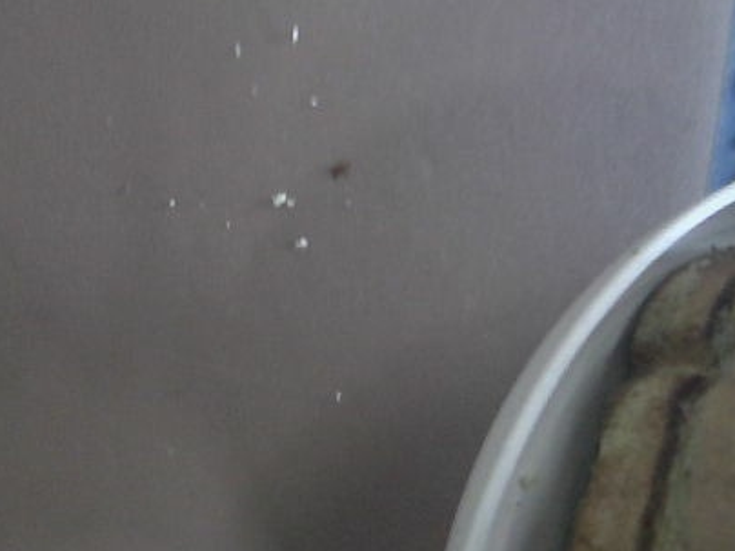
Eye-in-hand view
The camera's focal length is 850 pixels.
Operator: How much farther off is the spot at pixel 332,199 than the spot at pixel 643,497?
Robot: Around 52 millimetres.
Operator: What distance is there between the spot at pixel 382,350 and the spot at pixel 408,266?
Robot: Around 22 millimetres.
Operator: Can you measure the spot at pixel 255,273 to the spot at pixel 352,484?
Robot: Around 57 millimetres.
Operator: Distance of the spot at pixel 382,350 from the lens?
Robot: Around 210 millimetres.
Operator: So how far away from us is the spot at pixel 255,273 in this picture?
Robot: Around 199 millimetres.
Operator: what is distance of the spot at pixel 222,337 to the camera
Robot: Around 197 millimetres.
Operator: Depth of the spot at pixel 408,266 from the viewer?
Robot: Around 211 millimetres.
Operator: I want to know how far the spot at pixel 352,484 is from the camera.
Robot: Around 208 millimetres.
